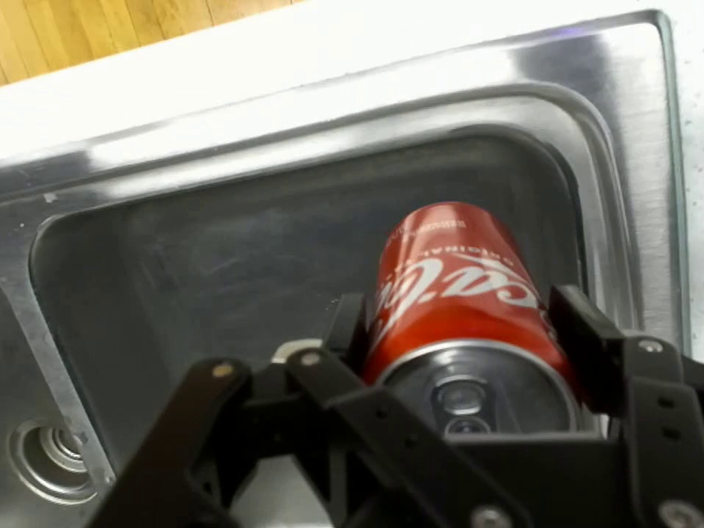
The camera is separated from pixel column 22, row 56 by 47.4 in.
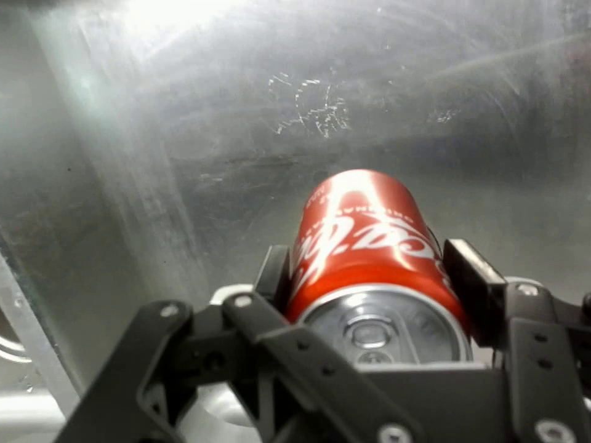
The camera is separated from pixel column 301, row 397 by 3.2 in.
